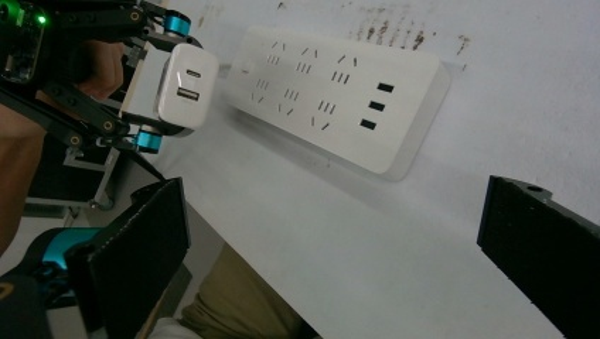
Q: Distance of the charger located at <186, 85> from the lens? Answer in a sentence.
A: The charger located at <186, 85> is at a depth of 6.9 in.
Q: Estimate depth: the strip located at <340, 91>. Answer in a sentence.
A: In this image, the depth of the strip located at <340, 91> is roughly 9.3 in.
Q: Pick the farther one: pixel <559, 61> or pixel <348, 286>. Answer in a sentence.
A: Comparing how far pixel <559, 61> and pixel <348, 286> are from the camera, the farther is pixel <348, 286>.
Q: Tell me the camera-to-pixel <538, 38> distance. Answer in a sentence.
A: Pixel <538, 38> lies at roughly 7.4 in from the camera.
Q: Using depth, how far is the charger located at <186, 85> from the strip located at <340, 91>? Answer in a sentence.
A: The charger located at <186, 85> and the strip located at <340, 91> are 4.5 in apart.
